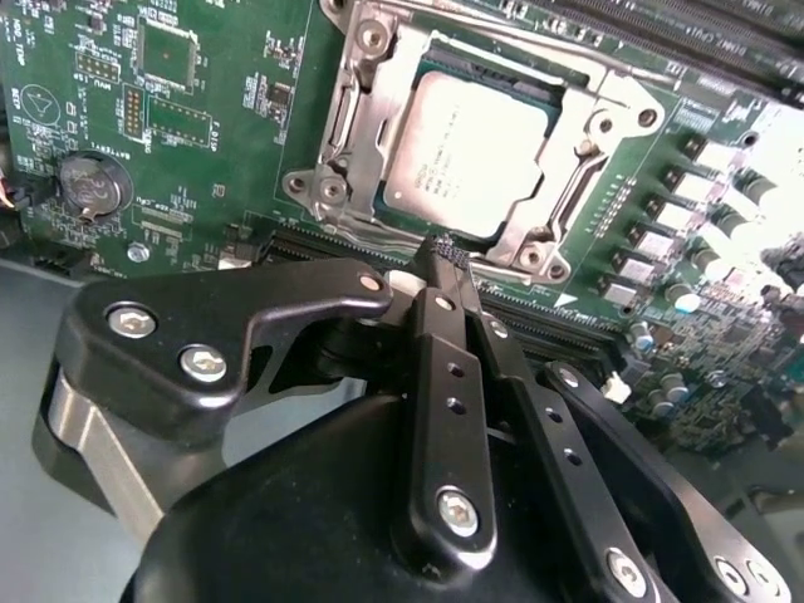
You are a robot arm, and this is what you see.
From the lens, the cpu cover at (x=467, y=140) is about 0.144 meters away.
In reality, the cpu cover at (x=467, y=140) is 0.043 meters wide.
